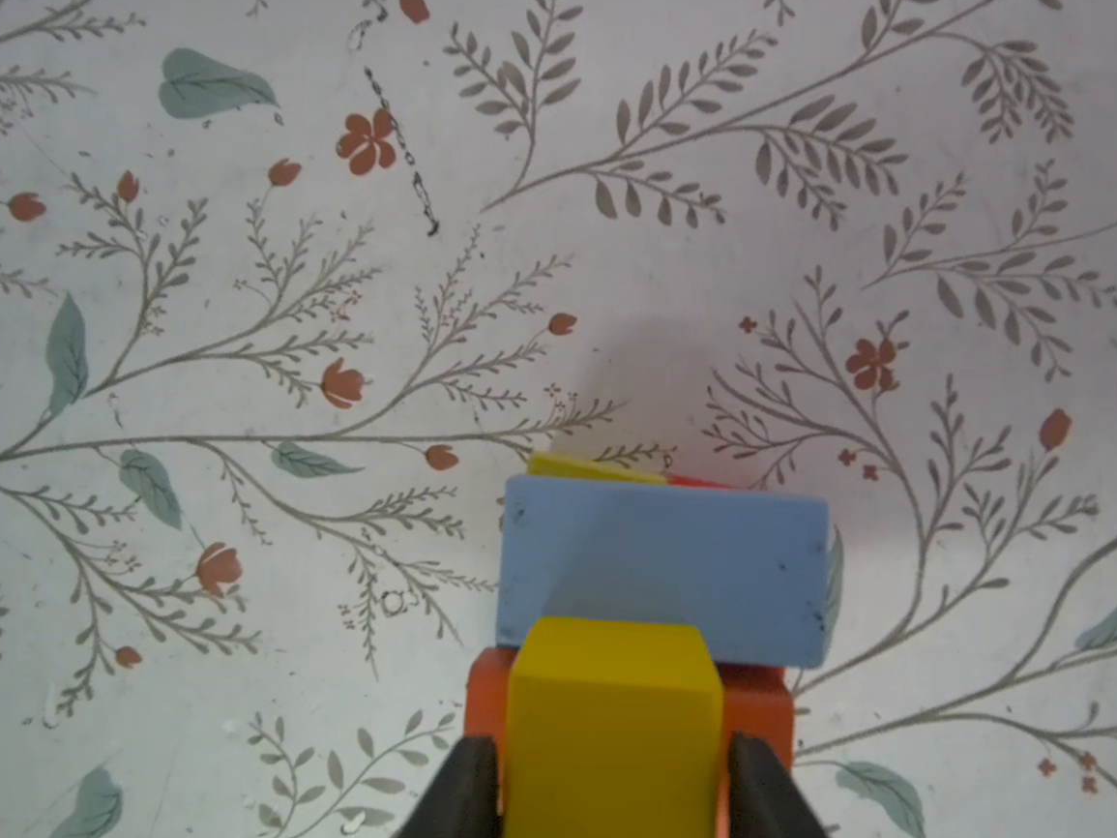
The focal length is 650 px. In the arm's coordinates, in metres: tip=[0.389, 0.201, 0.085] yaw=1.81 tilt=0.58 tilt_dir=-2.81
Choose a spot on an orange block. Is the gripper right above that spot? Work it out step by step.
Orange block: at (757, 701)
Where the gripper would land: (604, 775)
Offset right in the picture ≈ 0.026 m
Offset up in the picture ≈ 0.003 m
Picture right, in the arm's axes = (cos(yaw), sin(yaw)) = (cos(1.81), sin(1.81)) = (-0.237, 0.972)
Picture up, in the arm's axes = (-sin(yaw), cos(yaw)) = (-0.972, -0.237)
Move = offset right × picture right + offset up × picture up = 0.026 × (-0.237, 0.972) + 0.003 × (-0.972, -0.237) = (-0.009, 0.025) m
Target = tip + move = (0.389, 0.201) + (-0.009, 0.025) = (0.380, 0.226) m
Distance to move = √((-0.009)² + 0.025²) = 0.027 m
Lined up (within 0.02 m)? 0.027 ≥ 0.02, so no
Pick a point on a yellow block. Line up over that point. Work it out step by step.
Yellow block: at (615, 689)
Where the gripper would land: (604, 775)
Offset right in the picture ≈ 0.002 m
Offset up in the picture ≈ 0.014 m
Picture right, in the arm's axes = (cos(yaw), sin(yaw)) = (cos(1.81), sin(1.81)) = (-0.237, 0.972)
Picture up, in the arm's axes = (-sin(yaw), cos(yaw)) = (-0.972, -0.237)
Move = offset right × picture right + offset up × picture up = 0.002 × (-0.237, 0.972) + 0.014 × (-0.972, -0.237) = (-0.014, -0.001) m
Target = tip + move = (0.389, 0.201) + (-0.014, -0.001) = (0.375, 0.200) m
Distance to move = √((-0.014)² + (-0.001)²) = 0.014 m
Lined up before the move (within 0.02 m)? 0.014 < 0.02, so yes
